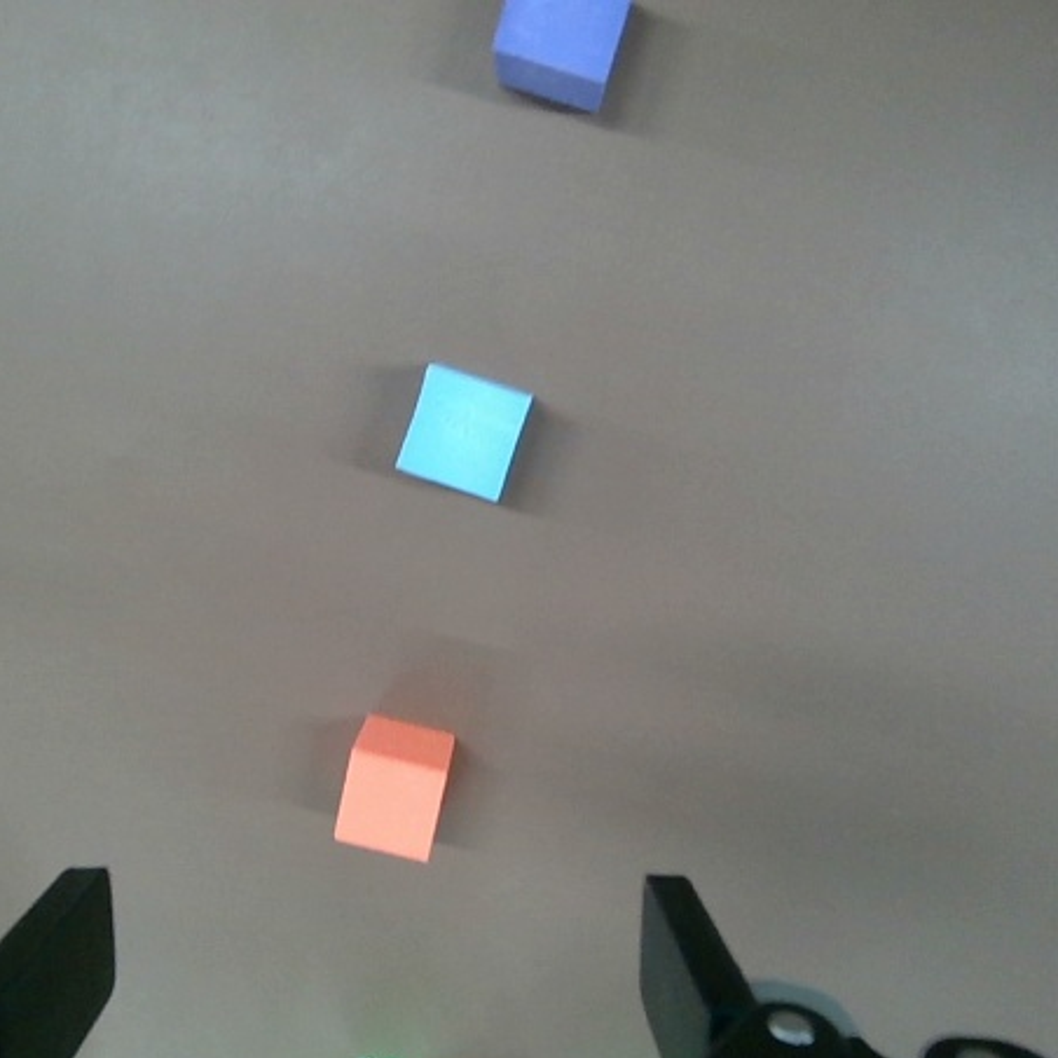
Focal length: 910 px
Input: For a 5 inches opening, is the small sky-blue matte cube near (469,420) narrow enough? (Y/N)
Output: Y
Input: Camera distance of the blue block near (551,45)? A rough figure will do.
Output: 18 inches
